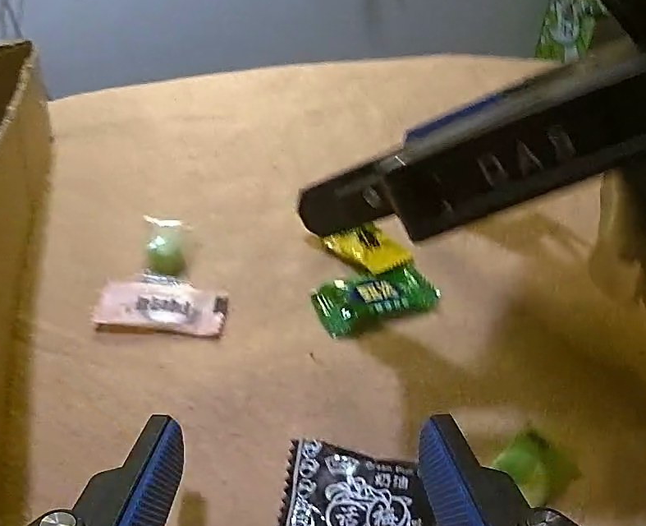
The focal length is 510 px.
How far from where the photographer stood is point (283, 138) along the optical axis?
28.0cm

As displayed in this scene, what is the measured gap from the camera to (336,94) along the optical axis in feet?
1.087

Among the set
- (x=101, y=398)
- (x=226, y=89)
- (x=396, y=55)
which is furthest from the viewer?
(x=396, y=55)

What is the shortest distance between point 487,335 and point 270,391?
0.086m

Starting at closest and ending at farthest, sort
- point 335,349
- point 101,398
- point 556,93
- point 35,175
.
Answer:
1. point 556,93
2. point 101,398
3. point 335,349
4. point 35,175

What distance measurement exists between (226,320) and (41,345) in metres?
0.070

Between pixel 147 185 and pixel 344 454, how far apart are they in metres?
0.166

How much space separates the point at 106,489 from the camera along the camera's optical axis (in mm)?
81

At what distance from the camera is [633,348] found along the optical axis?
0.618ft

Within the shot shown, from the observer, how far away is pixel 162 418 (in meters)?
0.107

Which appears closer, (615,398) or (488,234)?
(615,398)

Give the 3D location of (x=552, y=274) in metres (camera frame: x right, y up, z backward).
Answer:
(0.107, -0.004, -0.218)

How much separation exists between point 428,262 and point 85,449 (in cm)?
15.3

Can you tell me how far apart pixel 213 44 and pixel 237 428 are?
69.2 centimetres

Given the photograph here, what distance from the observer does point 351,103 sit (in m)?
0.325

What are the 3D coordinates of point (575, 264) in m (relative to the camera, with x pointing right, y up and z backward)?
(0.124, 0.001, -0.226)

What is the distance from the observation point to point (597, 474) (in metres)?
0.143

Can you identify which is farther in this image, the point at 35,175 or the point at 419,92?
the point at 419,92

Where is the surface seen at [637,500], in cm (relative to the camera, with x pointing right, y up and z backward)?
(11.0, -7.9, -13.5)

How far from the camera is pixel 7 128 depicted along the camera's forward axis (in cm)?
16.2

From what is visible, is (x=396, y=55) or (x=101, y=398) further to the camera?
(x=396, y=55)

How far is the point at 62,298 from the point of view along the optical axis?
0.586ft

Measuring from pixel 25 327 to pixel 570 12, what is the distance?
1053 millimetres
